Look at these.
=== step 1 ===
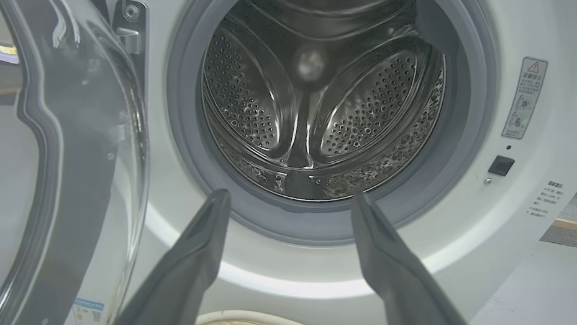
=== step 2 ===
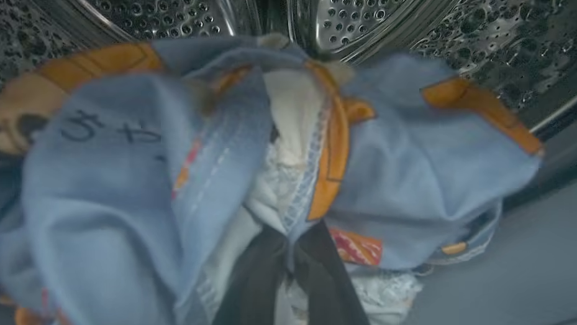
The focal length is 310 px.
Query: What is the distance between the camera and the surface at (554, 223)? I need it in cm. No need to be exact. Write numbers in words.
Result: twelve centimetres
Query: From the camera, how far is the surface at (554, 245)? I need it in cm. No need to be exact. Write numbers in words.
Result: twelve centimetres
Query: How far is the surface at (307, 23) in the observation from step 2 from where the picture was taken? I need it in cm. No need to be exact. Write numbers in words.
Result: thirty-eight centimetres
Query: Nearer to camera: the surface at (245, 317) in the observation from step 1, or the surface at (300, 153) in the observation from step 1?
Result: the surface at (245, 317) in the observation from step 1
